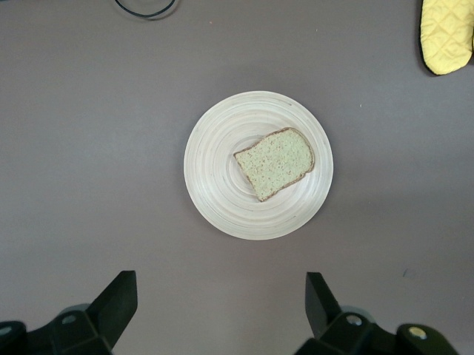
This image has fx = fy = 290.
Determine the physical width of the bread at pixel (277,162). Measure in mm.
Around 142 mm
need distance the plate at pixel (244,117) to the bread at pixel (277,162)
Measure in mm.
Around 113 mm
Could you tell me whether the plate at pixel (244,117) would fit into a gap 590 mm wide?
Yes
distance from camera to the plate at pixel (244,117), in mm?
Around 588 mm
